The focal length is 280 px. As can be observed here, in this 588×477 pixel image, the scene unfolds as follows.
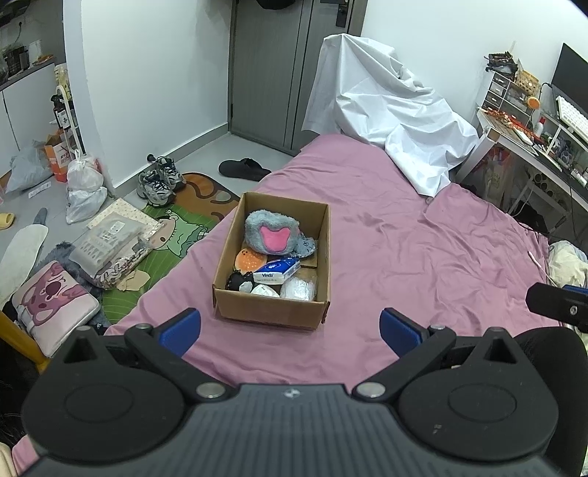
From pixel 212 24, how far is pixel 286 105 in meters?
0.661

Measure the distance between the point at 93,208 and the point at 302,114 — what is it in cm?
119.9

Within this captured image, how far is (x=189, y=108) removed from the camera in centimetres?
133.0

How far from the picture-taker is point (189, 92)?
126.1 cm

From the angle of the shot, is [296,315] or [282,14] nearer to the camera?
[296,315]

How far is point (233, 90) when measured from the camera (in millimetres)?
1504

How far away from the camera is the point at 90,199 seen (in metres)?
1.028

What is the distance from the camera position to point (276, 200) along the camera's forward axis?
0.464 metres

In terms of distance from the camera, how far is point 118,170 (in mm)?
1122

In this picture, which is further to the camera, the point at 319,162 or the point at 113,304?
the point at 113,304

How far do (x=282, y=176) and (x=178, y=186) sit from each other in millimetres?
797

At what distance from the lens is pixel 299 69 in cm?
122.0

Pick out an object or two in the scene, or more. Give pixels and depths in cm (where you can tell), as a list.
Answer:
- blue tissue pack [281,270]: 41.0 cm
- open cardboard box [272,312]: 36.2 cm
- pink cushion [52,305]
- black toy [239,281]: 40.3 cm
- orange round toy [250,259]: 44.1 cm
- crumpled white sheet [386,121]: 84.3 cm

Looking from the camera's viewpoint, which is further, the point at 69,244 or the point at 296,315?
the point at 69,244

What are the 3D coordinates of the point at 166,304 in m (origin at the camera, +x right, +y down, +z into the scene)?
(-0.198, 0.095, 0.397)

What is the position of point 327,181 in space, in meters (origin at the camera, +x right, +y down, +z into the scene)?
(0.090, -0.157, 0.656)

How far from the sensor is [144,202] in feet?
3.873

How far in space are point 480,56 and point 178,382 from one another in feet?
4.397
